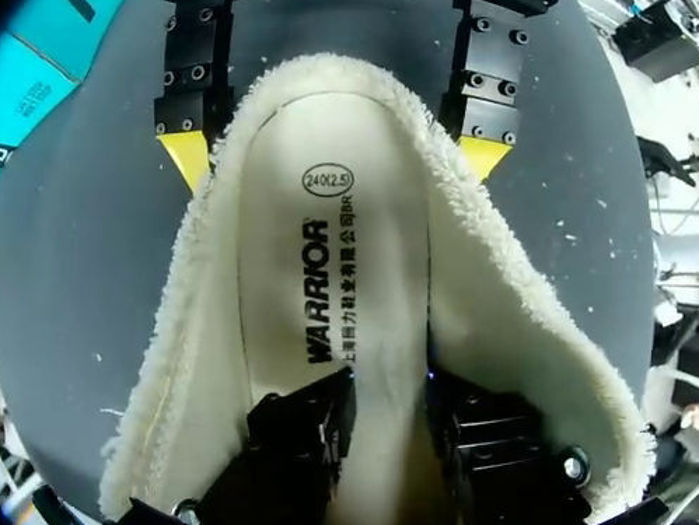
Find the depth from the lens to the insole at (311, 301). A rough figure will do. Somewhere near 4 in.
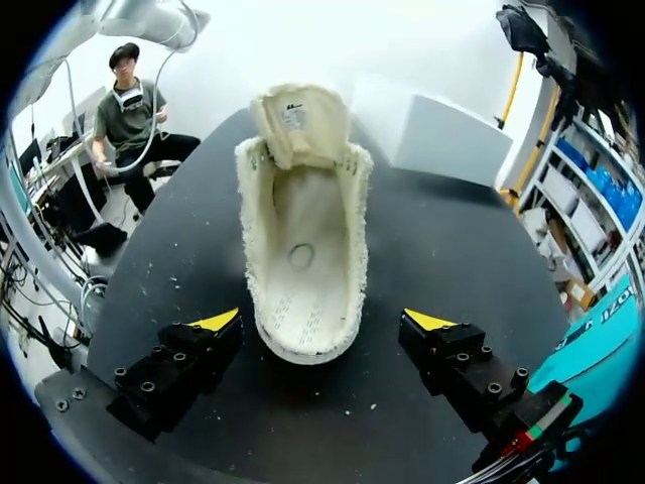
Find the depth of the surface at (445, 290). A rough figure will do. Somewhere near 7 in.
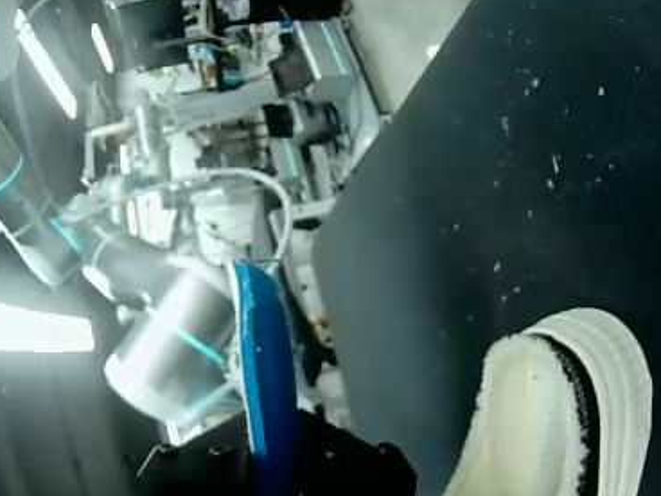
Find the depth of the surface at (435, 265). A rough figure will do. Somewhere near 11 in.
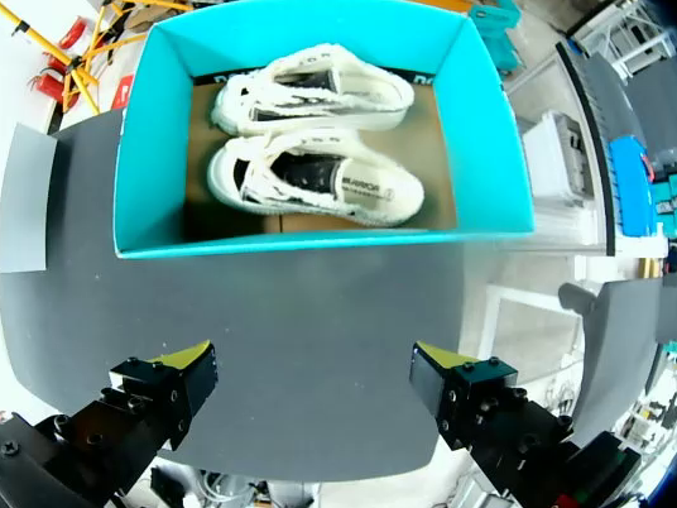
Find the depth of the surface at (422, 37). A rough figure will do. Somewhere near 10 in.
